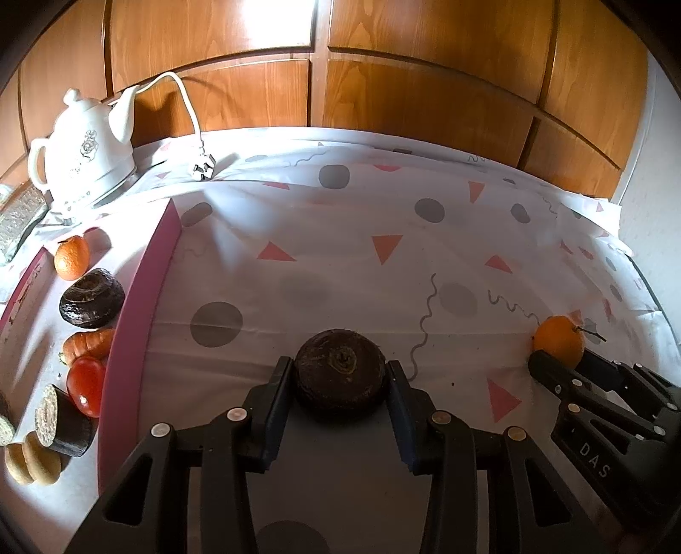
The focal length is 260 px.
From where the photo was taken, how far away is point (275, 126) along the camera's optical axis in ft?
1.009

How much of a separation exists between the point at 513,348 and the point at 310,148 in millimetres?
331

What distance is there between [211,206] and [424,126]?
338 mm

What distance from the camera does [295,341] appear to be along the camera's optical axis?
0.130 metres

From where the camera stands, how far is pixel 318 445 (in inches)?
3.80

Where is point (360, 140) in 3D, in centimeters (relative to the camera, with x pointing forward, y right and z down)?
(33.3, 3.3, -22.8)

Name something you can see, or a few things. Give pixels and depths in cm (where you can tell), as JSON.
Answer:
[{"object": "dark round fruit", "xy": [92, 298]}, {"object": "carrot", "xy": [87, 343]}, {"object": "white kettle", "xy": [85, 149]}, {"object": "pink-edged tray", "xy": [141, 298], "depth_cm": 11.2}, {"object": "tomato", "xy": [86, 386]}]

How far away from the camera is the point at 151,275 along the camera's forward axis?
0.128 metres

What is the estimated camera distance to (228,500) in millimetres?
43

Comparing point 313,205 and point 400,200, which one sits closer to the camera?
point 313,205

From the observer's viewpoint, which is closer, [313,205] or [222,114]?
[313,205]

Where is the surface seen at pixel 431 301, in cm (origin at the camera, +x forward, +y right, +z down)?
(16.1, 6.0, 0.3)

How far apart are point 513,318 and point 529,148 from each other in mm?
408

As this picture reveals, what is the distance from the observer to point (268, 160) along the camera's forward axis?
291mm

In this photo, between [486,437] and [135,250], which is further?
[135,250]

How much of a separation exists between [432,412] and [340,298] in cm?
8.9

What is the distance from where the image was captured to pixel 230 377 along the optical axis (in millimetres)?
112

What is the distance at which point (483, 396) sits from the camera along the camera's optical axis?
0.117m
